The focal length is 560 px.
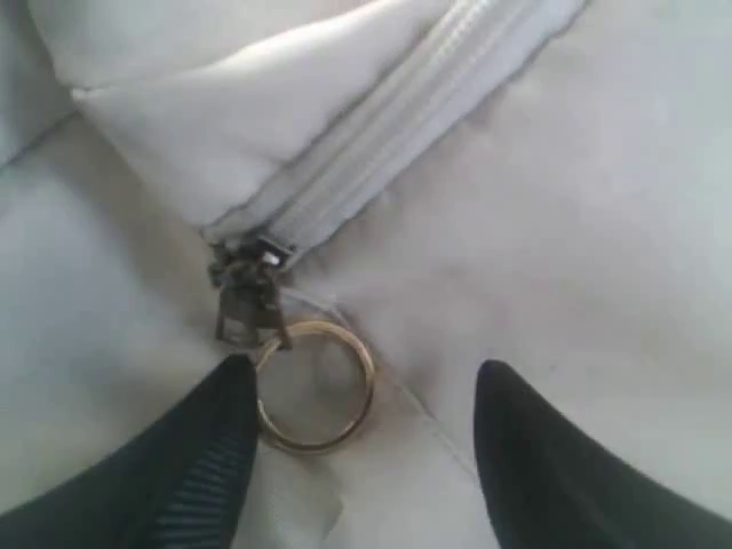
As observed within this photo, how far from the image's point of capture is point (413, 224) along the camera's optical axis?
0.142 meters

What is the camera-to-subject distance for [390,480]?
0.439ft

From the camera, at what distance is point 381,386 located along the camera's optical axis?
0.138 meters

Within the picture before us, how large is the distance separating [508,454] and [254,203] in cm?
7.6

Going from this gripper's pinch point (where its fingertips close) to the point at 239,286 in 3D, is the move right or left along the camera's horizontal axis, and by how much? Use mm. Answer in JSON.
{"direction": "left", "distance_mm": 28}

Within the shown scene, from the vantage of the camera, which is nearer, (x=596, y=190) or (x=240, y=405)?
(x=240, y=405)

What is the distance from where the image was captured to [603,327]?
0.456ft

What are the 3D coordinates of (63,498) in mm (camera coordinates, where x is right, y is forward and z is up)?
(-36, 68, -30)

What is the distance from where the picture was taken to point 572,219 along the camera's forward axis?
14.4cm

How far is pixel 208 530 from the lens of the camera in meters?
0.089

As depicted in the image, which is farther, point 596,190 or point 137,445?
point 596,190

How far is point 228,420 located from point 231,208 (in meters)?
0.051

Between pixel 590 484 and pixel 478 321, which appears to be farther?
pixel 478 321

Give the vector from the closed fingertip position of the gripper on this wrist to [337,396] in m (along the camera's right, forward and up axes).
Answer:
(-0.006, 0.016, -0.003)

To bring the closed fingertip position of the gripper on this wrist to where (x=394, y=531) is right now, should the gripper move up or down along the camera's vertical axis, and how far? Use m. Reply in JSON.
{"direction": "down", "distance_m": 0.033}

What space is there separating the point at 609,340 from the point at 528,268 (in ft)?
0.084

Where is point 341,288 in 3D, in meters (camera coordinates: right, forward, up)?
(-0.006, 0.141, -0.010)

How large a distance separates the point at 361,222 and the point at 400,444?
5.5 cm

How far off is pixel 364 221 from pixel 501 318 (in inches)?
1.65

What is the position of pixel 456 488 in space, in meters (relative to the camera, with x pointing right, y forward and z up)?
(0.022, 0.134, -0.056)

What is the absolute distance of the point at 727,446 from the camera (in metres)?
0.134

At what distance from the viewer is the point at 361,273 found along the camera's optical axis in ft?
0.464

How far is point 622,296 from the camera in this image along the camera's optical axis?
5.53 inches

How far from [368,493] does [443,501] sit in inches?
0.69

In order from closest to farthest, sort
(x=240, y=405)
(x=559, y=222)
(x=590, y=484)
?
(x=590, y=484) < (x=240, y=405) < (x=559, y=222)

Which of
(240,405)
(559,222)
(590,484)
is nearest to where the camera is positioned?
(590,484)

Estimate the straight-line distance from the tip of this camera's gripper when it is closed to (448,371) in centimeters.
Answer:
2.7
